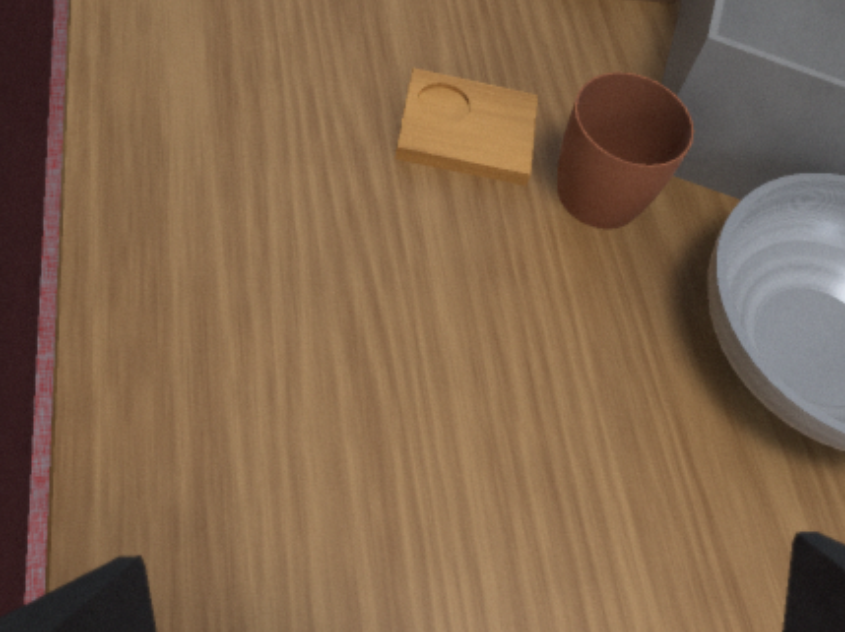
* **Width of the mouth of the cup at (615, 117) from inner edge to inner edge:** 5.9 cm
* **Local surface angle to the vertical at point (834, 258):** 55°
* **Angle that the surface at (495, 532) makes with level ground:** 0°
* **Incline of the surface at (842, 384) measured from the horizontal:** 0°
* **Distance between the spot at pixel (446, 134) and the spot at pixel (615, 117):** 9.1 cm
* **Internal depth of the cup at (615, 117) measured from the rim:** 5.8 cm
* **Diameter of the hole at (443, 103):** 2.9 cm
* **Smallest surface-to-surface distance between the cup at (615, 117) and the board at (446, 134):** 1.4 cm
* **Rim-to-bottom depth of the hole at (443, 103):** 0.3 cm
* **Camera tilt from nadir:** 31°
